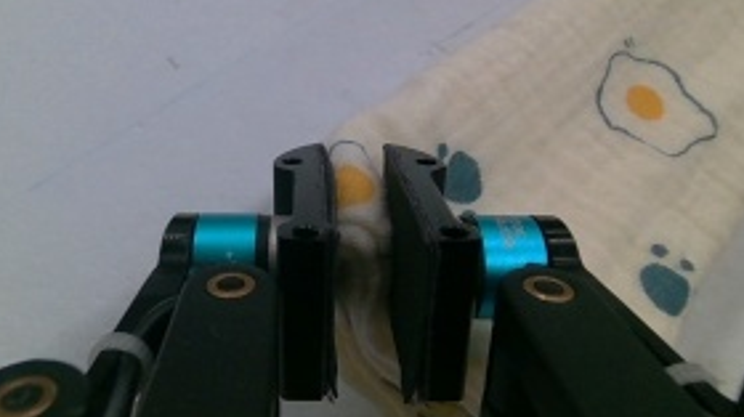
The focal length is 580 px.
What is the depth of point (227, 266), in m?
0.074
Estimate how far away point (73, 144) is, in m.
0.158
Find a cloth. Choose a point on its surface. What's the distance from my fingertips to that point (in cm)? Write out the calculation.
Where the fingertips would meet: pixel (347, 205), depth ≈ 11.4 cm
Cloth: pixel (615, 118), depth ≈ 12.2 cm
Forward = object depth − fingertip depth = 12.2 − 11.4 = 0.8 cm
Right of the fingertips ≈ 5.8 cm
Down from the fingertips ≈ -1.8 cm
Distance = √(forward² + right² + down²) = √(0.8² + 5.8² + (-1.8)²) = 6.1 cm
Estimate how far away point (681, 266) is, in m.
0.105
